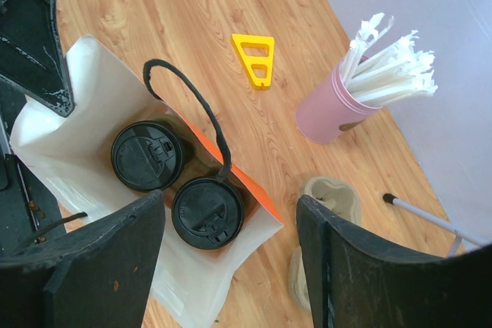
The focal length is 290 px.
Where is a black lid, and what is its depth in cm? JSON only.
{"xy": [207, 205], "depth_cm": 36.0}
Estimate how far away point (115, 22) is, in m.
0.557
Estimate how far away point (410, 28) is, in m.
0.597
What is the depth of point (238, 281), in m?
0.475
